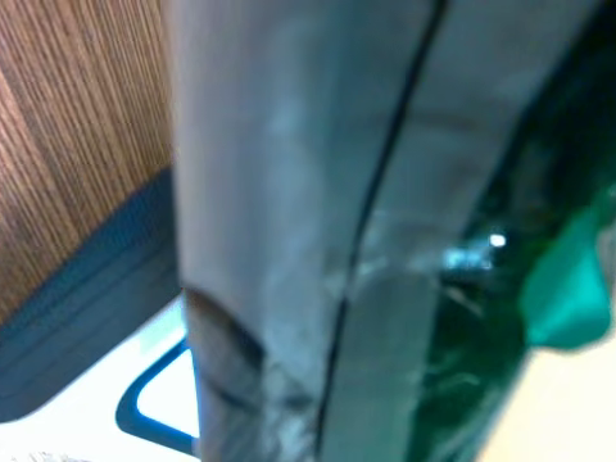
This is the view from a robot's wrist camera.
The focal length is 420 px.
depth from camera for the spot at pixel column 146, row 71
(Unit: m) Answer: approx. 0.161 m
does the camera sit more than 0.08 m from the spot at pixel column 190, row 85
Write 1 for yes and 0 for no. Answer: 1
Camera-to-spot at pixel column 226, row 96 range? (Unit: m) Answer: approx. 0.174 m
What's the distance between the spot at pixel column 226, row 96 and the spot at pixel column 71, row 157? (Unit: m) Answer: approx. 0.063 m
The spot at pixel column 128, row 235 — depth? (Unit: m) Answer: approx. 0.165 m
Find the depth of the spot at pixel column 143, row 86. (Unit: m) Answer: approx. 0.161 m
